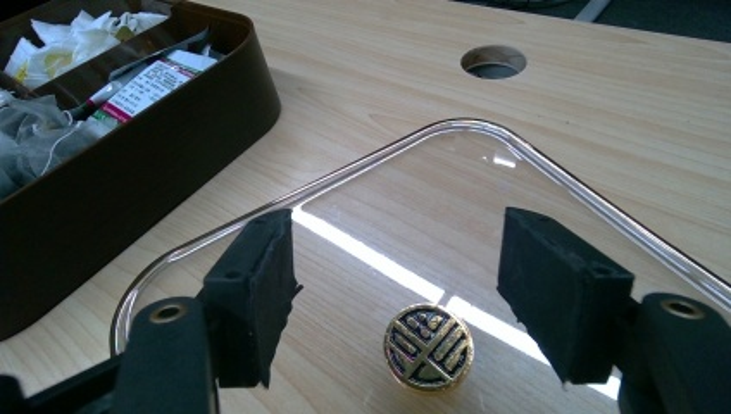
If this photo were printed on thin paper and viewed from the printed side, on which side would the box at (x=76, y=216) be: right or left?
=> Left.
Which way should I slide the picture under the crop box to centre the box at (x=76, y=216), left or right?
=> Right.
